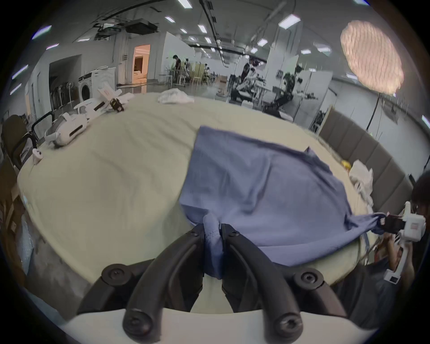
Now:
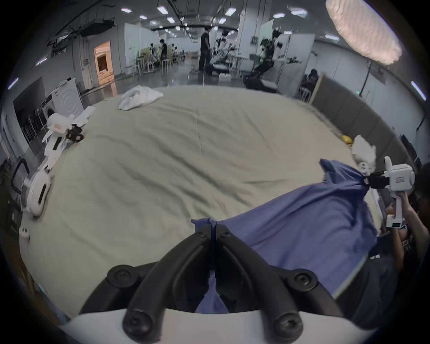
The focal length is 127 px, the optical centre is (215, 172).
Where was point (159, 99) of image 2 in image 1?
[191, 103]
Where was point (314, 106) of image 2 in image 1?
[321, 136]
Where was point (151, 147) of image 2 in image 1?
[182, 125]
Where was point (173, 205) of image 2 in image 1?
[192, 153]
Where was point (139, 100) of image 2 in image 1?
[176, 99]
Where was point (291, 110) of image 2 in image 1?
[296, 133]
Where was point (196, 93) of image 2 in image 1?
[220, 106]
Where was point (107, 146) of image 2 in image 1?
[147, 118]
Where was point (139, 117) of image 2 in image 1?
[175, 109]
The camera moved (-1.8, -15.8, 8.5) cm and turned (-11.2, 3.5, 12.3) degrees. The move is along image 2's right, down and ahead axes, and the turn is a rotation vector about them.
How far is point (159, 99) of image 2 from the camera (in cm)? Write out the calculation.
Match in image 1: (191, 103)
Lens distortion: too large to triangulate
Depth ≈ 53.5 cm
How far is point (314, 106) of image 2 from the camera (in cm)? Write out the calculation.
Match in image 1: (321, 136)
Lens distortion: too large to triangulate
Depth ≈ 84.7 cm
